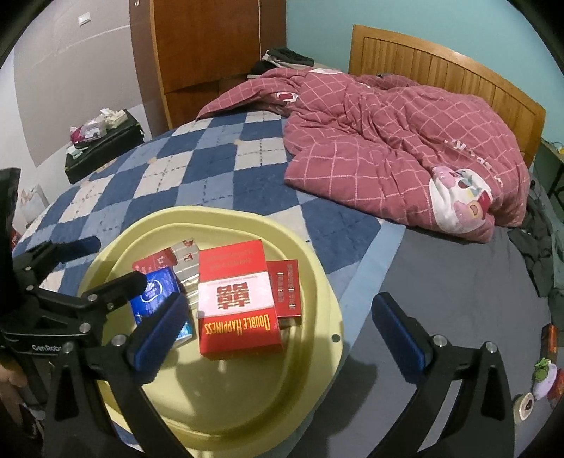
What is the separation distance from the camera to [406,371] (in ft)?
0.203

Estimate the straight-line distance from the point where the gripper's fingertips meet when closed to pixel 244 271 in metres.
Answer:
0.038

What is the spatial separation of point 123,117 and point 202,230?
1.215m

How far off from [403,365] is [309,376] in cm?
9.1

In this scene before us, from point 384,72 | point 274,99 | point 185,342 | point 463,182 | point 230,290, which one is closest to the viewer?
point 230,290

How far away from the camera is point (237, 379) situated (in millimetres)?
156

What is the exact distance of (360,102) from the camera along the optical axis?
40.8cm

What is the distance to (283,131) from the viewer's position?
496 mm

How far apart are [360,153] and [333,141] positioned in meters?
0.047

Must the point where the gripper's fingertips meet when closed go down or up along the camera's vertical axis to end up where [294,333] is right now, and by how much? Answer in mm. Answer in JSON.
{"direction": "down", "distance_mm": 46}

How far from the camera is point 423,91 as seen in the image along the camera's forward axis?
1.101 ft

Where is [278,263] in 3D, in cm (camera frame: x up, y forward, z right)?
(-2.7, 18.6, -0.1)

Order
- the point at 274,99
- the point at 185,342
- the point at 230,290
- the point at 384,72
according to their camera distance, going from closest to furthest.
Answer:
the point at 230,290 → the point at 185,342 → the point at 274,99 → the point at 384,72

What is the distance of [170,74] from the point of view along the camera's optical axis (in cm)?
83.0

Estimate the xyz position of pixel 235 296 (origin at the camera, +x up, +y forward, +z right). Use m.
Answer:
(-0.043, 0.141, -0.030)

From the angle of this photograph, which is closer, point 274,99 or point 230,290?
point 230,290

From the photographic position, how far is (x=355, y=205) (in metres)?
0.289

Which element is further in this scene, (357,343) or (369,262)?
(369,262)

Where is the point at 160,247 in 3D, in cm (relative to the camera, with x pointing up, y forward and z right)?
(-1.8, 23.9, -14.6)

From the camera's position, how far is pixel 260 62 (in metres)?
1.102

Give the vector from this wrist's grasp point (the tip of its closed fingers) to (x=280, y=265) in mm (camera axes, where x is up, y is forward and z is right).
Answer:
(8, 56, 0)

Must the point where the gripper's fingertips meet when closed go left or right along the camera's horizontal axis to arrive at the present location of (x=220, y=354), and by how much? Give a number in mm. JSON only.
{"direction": "left", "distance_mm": 40}

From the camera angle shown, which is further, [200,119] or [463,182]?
[200,119]

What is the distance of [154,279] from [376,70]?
1.598 metres

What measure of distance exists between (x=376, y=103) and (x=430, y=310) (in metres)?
0.435

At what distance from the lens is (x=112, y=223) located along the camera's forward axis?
0.275m

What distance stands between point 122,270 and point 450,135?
561mm
